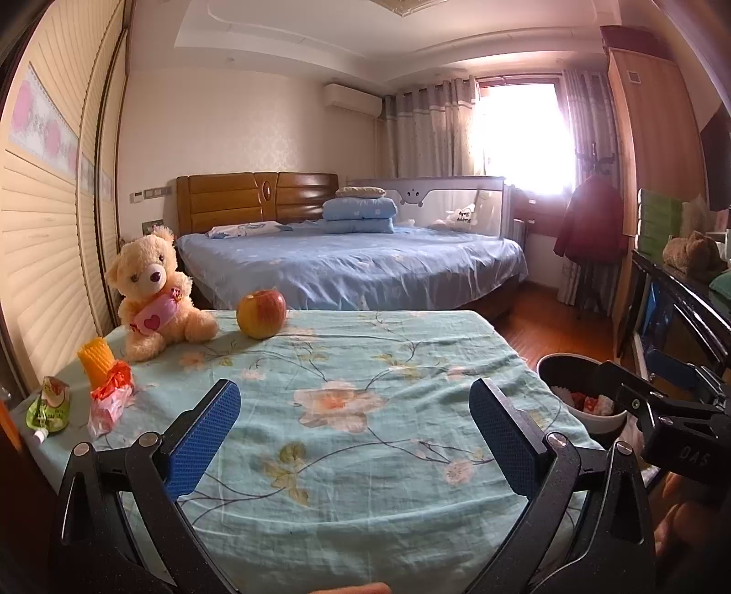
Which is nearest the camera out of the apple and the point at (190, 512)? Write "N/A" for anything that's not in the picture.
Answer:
Pretty sure it's the point at (190, 512).
